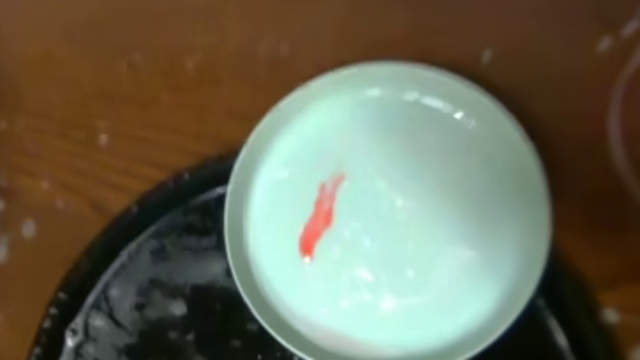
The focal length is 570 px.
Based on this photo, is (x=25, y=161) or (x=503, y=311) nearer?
(x=503, y=311)

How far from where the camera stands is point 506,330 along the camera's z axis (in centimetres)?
34.3

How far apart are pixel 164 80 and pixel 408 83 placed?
188 mm

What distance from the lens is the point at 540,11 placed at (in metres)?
0.418

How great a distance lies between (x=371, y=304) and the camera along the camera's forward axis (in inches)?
13.76

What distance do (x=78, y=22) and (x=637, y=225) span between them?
428 mm

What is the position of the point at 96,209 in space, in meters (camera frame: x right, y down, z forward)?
(-0.164, 0.021, 0.403)

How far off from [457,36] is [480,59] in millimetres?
23

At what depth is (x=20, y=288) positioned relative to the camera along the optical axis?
387mm

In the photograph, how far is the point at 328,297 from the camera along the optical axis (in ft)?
1.160

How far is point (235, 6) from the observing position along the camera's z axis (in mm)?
448

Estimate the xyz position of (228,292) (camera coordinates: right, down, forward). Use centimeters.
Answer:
(-6.0, 7.4, 36.8)

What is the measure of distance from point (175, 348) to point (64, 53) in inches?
10.23

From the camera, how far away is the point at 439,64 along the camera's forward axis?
1.355 ft

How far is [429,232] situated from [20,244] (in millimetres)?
292

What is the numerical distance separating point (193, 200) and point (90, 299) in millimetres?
99

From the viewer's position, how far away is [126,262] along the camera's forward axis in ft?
1.248

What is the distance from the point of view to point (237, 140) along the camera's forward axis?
1.344 ft

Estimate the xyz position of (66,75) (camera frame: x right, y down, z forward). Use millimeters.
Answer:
(-205, -85, 446)

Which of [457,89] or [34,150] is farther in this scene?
[34,150]
